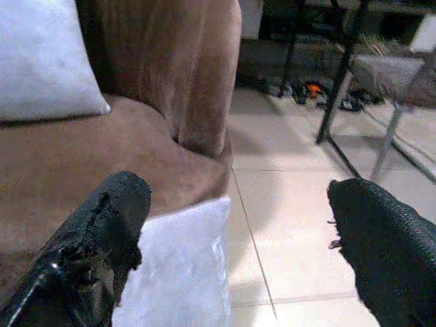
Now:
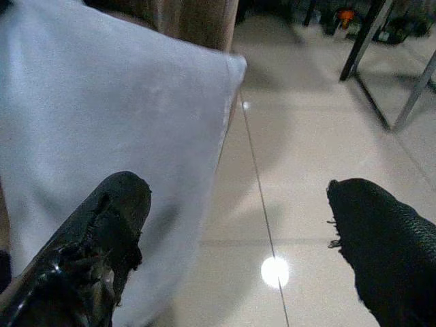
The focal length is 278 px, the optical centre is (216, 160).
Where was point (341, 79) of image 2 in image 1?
[317, 142]
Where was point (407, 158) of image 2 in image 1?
hidden
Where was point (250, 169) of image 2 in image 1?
[244, 229]
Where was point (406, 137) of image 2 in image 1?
hidden
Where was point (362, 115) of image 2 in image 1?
[339, 174]
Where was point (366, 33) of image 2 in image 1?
[332, 101]
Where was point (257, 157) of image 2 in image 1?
[250, 217]
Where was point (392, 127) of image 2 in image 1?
hidden
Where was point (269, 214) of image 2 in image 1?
[266, 273]
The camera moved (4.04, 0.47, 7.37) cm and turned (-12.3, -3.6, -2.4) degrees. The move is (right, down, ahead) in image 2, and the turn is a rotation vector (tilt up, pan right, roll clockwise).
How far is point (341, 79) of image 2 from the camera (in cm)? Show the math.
Match in image 1: (317, 142)
Lens distortion: small
Corrected for the turn = (317, 142) rotated by (12.3, 3.6, 2.4) degrees = (344, 84)
Shift in y = 84 - 79 = 5 px, too small to triangulate
Estimated depth: about 125.7 cm
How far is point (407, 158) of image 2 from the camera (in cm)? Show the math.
Match in image 1: hidden, so can't triangulate
Estimated depth: about 93.6 cm
